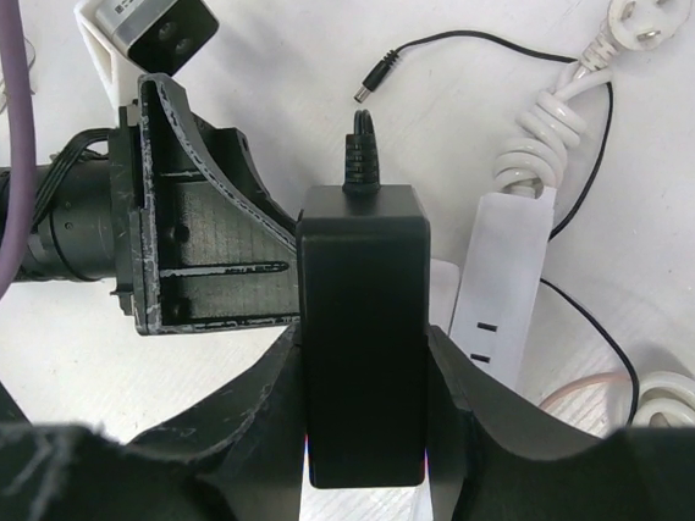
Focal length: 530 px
Query: Tell me if the point at (334, 464) is nearer to the camera than 9.7 cm. Reply YES or NO.
Result: NO
Query: From the camera's point of view, which is nearer: the point at (588, 352) or the black power adapter at (364, 305)?
Result: the black power adapter at (364, 305)
Query: depth of the point at (358, 20)
Result: 31.9 cm
Query: Find the depth of the point at (575, 327).
Result: 27.0 cm
Query: Depth to the point at (139, 193), please.
Result: 19.9 cm
Query: How far is the point at (662, 49) located from the point at (588, 352)?
Result: 16.1 cm
Query: Determine the distance from the point at (358, 20) to the black power adapter at (364, 305).
Result: 25.4 cm
Query: Find the distance between the point at (662, 49) and the camera.
Result: 26.1 cm
